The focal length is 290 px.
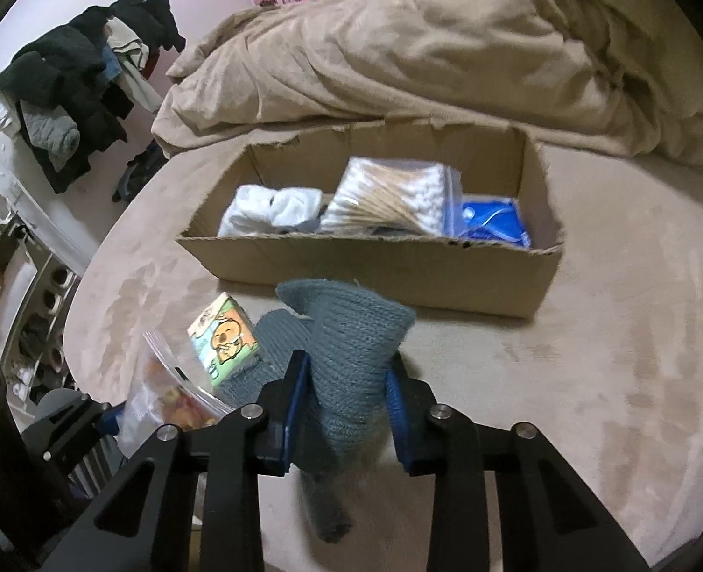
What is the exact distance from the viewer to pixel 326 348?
0.117 m

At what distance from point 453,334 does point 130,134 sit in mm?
1872

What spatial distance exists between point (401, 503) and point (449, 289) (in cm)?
12.3

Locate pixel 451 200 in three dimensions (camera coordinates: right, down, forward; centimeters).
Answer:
(6.7, -5.7, 17.9)

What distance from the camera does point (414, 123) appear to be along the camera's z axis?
189 millimetres

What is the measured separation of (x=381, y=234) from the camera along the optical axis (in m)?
0.181

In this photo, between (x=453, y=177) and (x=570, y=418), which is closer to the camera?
(x=570, y=418)

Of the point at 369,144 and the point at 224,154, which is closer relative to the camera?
the point at 369,144

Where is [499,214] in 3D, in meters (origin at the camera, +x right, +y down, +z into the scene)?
(0.101, -0.048, 0.173)

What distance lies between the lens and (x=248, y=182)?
0.257 m

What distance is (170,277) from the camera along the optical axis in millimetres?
273

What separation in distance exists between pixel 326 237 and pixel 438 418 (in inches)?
3.75

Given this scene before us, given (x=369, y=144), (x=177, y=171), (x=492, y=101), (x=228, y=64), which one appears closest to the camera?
(x=369, y=144)

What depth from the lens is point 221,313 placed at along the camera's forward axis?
19.1 cm

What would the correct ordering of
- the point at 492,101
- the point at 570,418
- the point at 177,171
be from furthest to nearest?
the point at 177,171
the point at 492,101
the point at 570,418

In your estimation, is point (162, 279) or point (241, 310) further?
point (162, 279)

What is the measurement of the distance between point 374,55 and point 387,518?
16.96 inches

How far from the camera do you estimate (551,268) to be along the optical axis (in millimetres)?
110

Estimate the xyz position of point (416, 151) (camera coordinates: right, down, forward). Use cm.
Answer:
(5.2, -10.6, 20.6)

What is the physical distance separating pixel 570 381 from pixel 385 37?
382mm

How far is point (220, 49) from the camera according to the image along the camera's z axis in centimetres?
37.8

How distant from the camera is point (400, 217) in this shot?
0.173m

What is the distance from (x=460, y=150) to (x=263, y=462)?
225 mm
